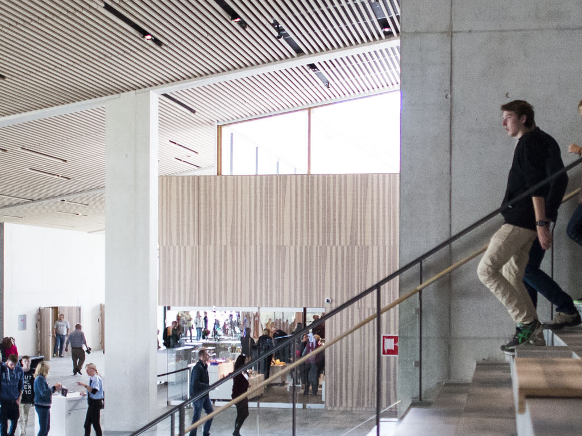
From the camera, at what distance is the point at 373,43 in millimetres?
13293

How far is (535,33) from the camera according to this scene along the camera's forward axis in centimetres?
539

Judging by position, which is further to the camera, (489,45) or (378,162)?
(378,162)

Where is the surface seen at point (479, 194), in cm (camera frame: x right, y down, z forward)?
(123, -16, 546)

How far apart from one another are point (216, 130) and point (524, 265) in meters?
13.4

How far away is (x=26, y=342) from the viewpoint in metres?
28.5

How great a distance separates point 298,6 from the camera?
11.1 metres

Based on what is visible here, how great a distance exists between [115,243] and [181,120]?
3.05 m

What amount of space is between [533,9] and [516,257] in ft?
6.20

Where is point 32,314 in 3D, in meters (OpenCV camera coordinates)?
(-8.44, 3.14, 28.94)

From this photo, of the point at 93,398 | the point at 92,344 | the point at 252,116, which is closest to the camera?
the point at 93,398

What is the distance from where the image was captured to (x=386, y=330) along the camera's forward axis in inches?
489

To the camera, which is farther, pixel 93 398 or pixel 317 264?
pixel 317 264

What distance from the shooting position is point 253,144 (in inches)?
642

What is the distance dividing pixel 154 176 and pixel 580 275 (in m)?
9.87

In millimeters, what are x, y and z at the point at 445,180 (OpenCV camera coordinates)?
(1023, -247, 5526)

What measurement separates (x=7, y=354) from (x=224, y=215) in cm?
422

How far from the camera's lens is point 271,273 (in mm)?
14735

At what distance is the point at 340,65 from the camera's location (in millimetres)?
14071

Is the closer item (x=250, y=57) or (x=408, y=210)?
(x=408, y=210)

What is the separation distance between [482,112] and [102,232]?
29.1 meters

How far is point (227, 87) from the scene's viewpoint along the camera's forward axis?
570 inches

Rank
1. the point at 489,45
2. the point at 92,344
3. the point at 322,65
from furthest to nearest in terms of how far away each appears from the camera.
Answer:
the point at 92,344
the point at 322,65
the point at 489,45
